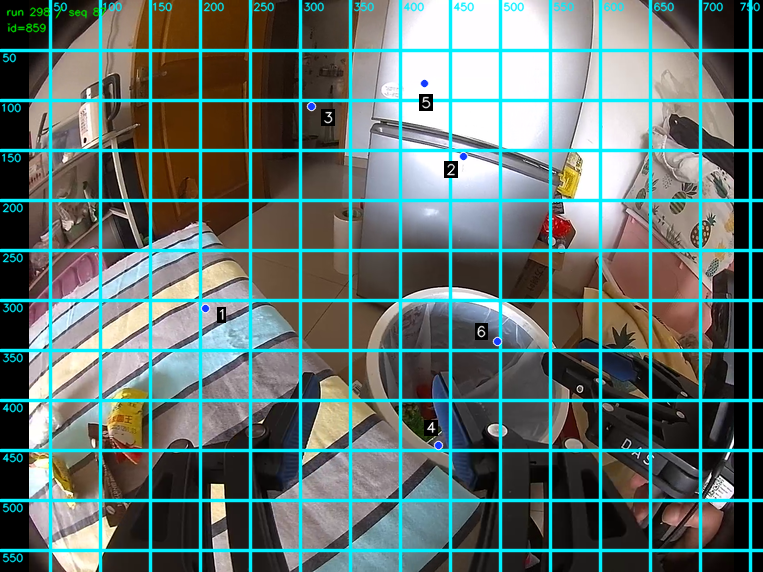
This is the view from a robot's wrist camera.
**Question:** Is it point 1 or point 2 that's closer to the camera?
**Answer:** Point 1

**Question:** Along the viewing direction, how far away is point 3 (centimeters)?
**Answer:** 258.7 cm

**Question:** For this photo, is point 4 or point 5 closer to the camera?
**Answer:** Point 4

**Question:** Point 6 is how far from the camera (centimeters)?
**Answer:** 37.2 cm

